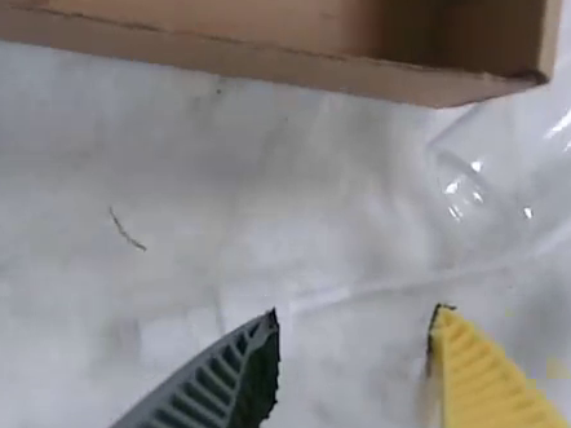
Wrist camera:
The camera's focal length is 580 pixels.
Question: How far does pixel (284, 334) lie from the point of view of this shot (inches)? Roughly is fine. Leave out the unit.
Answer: 7

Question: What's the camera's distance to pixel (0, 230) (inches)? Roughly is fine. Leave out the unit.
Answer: 7

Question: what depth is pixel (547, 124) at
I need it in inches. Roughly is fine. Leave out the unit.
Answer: 7

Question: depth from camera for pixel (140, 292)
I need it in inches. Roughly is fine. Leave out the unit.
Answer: 7

